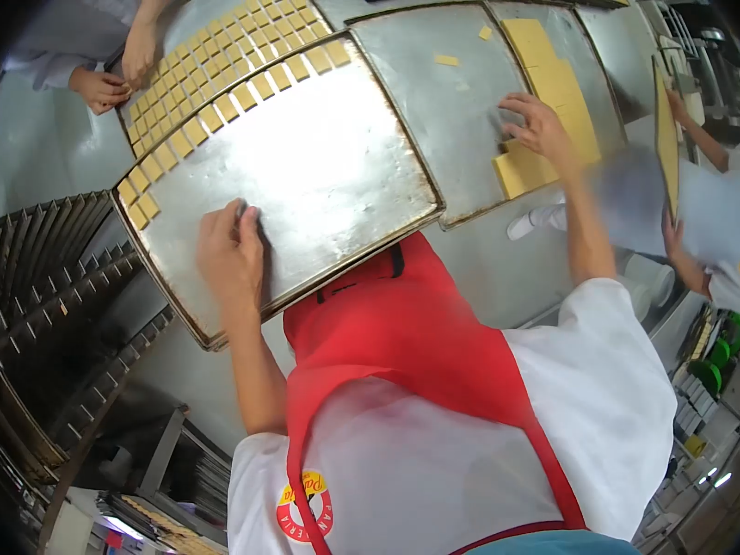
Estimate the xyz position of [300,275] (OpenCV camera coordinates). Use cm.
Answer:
(-10.1, -0.3, 40.5)

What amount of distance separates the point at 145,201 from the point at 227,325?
9.21 inches

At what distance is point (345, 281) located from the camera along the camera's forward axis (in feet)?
1.603

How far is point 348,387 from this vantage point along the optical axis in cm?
25.6

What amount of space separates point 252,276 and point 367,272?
0.247 meters

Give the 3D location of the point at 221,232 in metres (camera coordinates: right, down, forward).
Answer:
(-0.172, -0.052, 0.294)

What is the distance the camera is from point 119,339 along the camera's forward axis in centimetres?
119.3

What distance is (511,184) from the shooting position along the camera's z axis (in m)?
0.483

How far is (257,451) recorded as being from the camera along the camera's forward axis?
26.4 cm

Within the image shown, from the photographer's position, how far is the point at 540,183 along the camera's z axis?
1.580 ft

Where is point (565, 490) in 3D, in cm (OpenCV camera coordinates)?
(13.1, 14.3, 11.6)

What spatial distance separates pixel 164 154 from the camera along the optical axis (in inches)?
11.99

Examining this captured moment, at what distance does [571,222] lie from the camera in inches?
13.84

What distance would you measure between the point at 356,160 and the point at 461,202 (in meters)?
0.226

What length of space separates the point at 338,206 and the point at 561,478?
0.399m

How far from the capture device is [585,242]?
34.1 cm

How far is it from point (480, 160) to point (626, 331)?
401 millimetres
